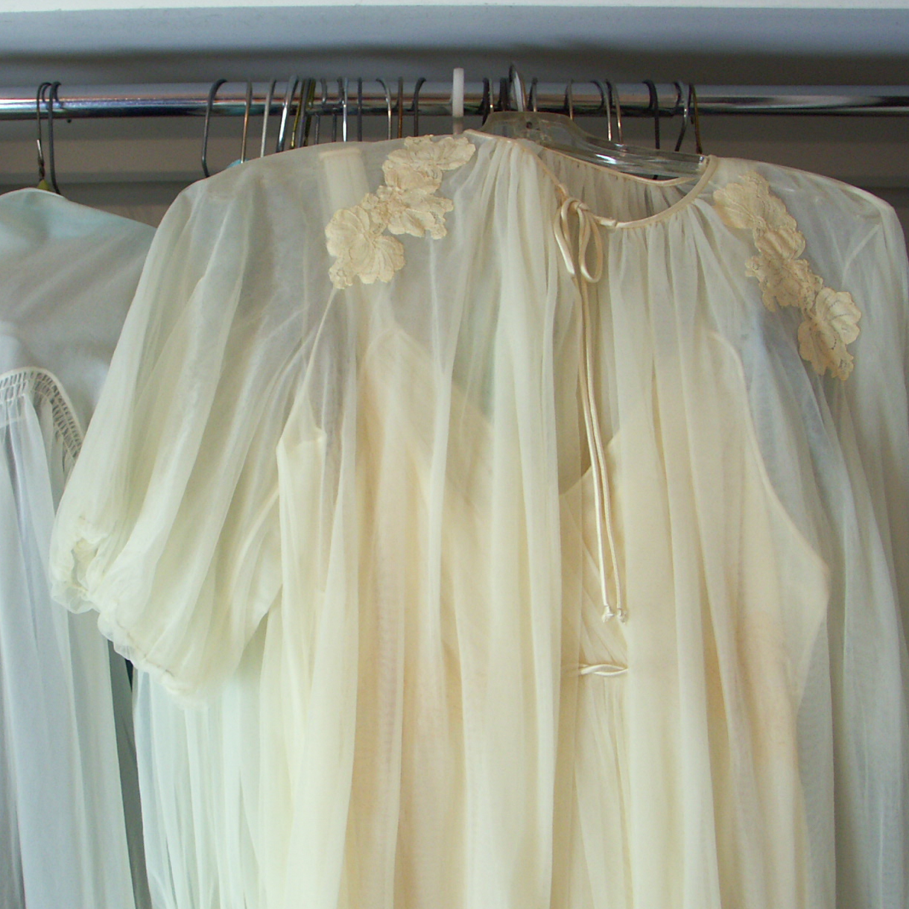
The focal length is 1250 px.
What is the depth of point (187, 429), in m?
0.86
